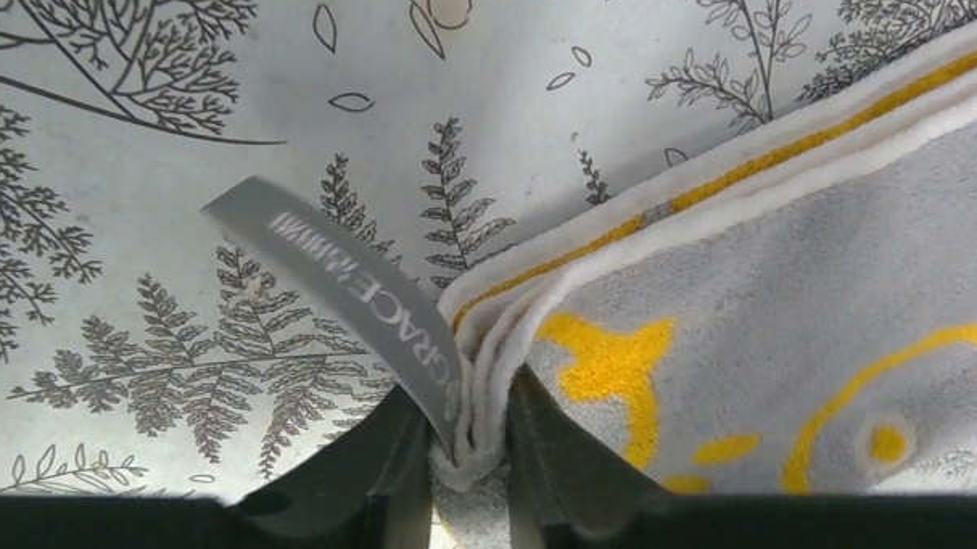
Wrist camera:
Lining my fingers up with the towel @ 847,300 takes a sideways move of 10 cm right.
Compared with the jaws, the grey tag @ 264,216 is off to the left.
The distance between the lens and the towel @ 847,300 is 18 cm.
